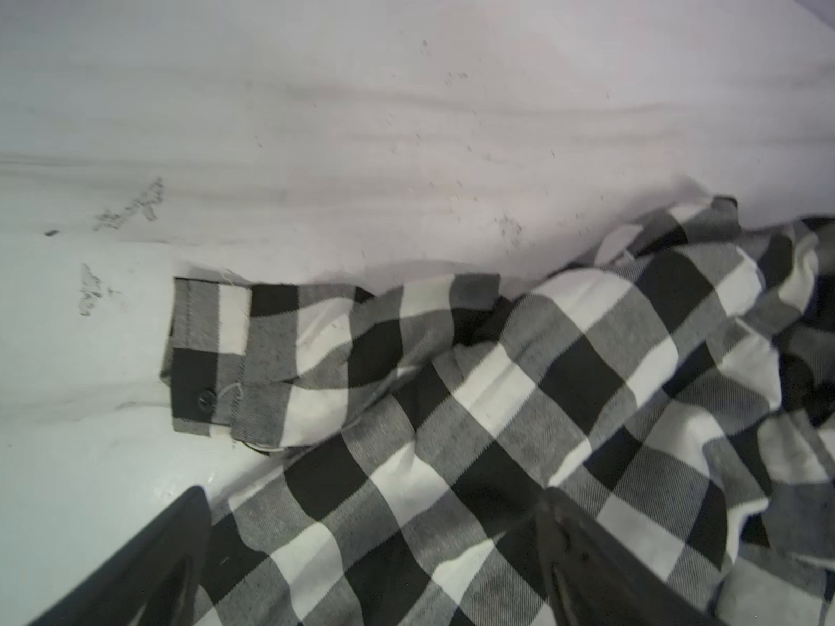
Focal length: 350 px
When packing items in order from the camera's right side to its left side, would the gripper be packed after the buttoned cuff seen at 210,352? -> No
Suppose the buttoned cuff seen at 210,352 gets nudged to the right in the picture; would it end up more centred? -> Yes
